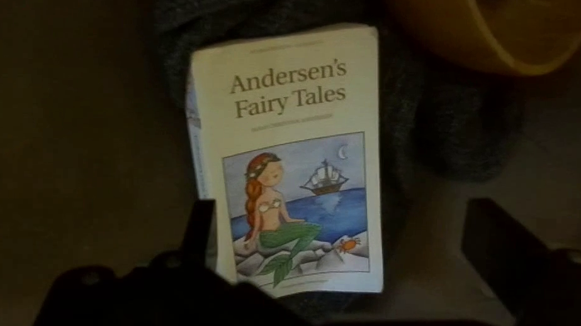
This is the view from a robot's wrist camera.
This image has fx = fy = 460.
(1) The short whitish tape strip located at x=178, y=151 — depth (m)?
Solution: I can't see the short whitish tape strip here.
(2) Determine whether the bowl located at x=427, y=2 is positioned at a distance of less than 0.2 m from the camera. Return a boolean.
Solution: False
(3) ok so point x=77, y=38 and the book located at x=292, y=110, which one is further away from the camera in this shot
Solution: The book located at x=292, y=110
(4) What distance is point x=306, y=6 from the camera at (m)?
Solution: 0.297 m
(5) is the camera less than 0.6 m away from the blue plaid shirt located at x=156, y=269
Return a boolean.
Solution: The camera can't see the blue plaid shirt from here.
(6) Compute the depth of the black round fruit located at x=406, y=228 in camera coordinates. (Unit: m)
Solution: I'd need a view that shows the black round fruit, and this one doesn't.
